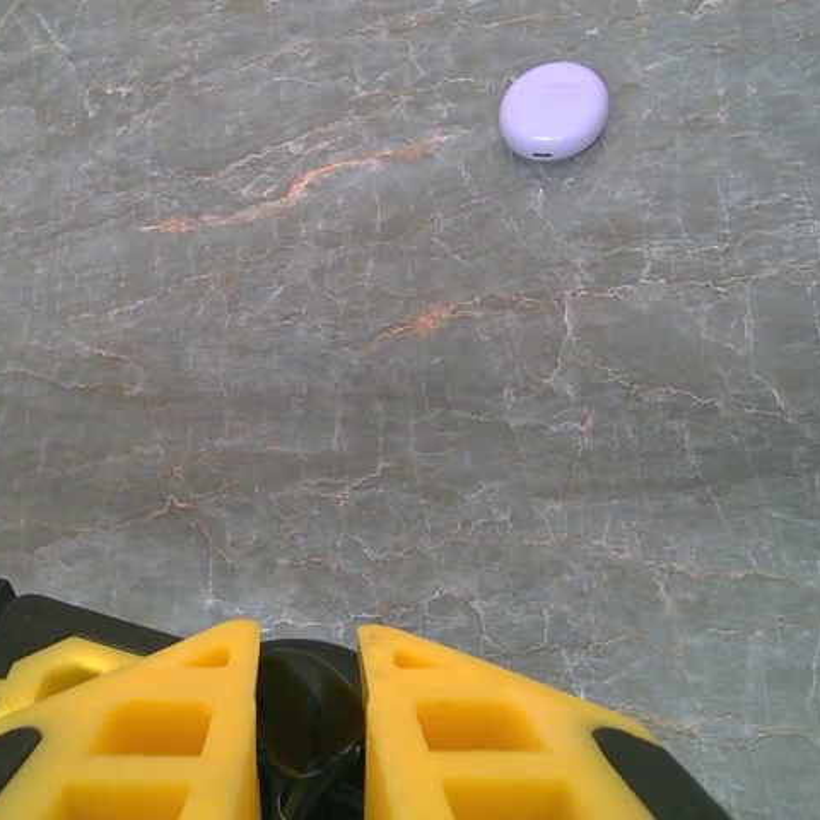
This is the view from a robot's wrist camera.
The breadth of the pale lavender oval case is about 48mm.
